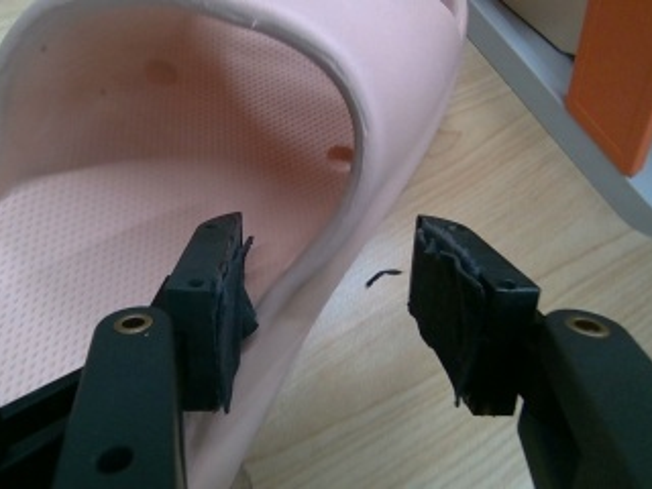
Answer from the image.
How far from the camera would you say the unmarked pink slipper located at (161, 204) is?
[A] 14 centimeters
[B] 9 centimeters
[A]
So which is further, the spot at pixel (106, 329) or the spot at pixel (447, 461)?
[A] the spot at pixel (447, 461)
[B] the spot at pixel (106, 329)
[A]
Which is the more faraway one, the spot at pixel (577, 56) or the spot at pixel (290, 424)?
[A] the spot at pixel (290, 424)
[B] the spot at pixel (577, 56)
[B]
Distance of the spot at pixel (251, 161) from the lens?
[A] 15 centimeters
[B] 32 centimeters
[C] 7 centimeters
[A]
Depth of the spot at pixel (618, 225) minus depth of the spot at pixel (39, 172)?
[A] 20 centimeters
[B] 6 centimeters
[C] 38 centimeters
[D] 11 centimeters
[B]
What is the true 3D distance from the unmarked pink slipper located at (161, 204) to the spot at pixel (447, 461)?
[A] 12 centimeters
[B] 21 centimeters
[A]
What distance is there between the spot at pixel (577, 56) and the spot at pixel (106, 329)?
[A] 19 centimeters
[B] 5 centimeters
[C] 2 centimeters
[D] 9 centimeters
[A]
